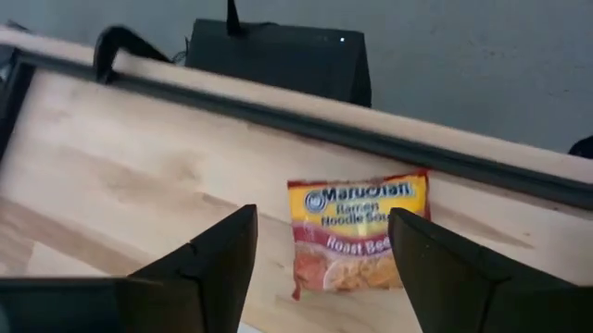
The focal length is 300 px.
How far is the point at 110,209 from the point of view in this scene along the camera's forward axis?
380 millimetres

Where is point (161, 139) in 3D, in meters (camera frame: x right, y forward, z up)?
(-0.168, 0.374, 0.036)

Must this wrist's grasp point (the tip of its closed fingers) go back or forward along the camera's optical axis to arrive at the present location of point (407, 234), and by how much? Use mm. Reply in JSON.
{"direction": "back", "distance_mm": 20}

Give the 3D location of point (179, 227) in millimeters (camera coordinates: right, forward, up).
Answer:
(-139, 355, -70)

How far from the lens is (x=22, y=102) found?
435 mm

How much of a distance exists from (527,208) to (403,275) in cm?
26.0

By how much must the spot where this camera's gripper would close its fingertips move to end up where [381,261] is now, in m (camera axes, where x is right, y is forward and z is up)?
(0.062, 0.149, -0.062)

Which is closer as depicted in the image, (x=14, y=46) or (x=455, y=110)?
(x=14, y=46)

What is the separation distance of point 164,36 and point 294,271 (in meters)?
1.39

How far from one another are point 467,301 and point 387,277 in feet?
0.69

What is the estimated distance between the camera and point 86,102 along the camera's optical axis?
1.339 feet

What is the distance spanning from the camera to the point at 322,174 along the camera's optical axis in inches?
12.75

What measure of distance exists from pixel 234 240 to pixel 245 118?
0.936ft

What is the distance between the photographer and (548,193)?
0.27 metres

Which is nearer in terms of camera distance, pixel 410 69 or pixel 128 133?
pixel 128 133

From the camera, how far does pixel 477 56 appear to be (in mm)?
1048

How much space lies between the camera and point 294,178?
330mm

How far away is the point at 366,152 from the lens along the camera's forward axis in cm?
31.7

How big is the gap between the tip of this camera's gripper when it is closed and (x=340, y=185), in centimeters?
18.1

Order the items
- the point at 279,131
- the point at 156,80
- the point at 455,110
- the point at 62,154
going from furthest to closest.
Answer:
the point at 455,110
the point at 62,154
the point at 156,80
the point at 279,131

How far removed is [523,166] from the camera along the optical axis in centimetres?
27.1

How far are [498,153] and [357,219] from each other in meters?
0.15

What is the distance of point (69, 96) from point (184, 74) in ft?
0.62

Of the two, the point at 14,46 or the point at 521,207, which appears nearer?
the point at 521,207

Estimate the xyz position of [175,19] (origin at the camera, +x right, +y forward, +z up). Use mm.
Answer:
(-544, 1343, 665)

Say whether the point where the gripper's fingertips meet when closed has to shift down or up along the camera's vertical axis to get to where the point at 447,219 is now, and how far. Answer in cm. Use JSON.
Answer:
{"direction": "down", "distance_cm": 3.2}

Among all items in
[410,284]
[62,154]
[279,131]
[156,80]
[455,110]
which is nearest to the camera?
[410,284]
